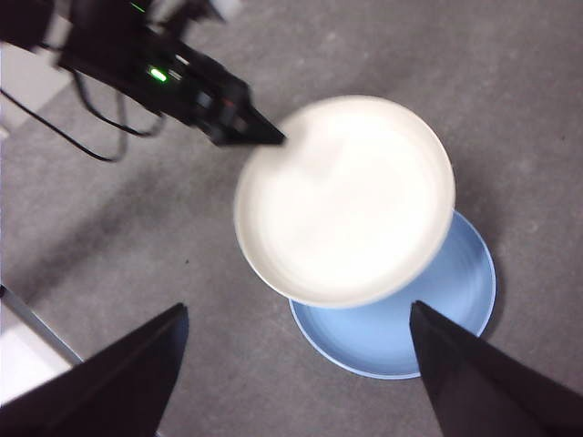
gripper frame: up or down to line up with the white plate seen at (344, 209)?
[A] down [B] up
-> [A] down
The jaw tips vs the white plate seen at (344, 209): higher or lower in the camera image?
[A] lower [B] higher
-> [A] lower
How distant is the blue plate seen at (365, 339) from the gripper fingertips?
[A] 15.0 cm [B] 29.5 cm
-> [B] 29.5 cm
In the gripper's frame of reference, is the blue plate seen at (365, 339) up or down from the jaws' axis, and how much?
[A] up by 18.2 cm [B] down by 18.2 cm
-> [B] down by 18.2 cm
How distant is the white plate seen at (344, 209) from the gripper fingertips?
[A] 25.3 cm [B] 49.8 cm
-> [A] 25.3 cm
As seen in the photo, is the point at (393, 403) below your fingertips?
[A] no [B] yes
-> [B] yes
